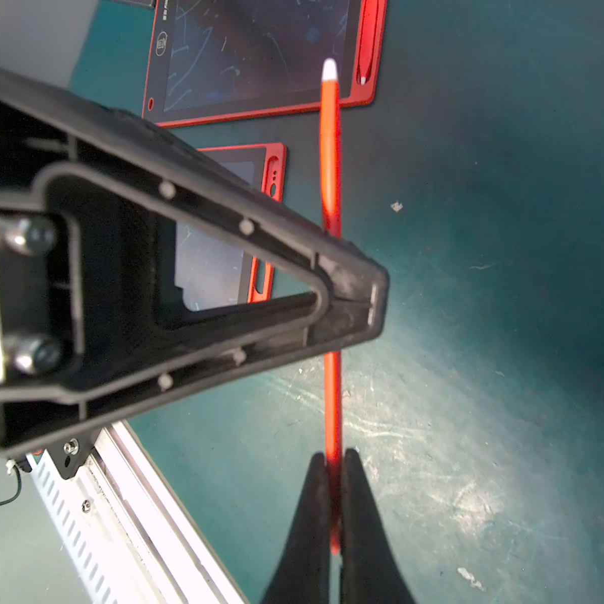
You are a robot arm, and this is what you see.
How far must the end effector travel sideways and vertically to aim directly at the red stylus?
Left by 0.001 m / up by 0.093 m.

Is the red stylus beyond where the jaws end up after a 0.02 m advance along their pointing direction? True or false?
True.

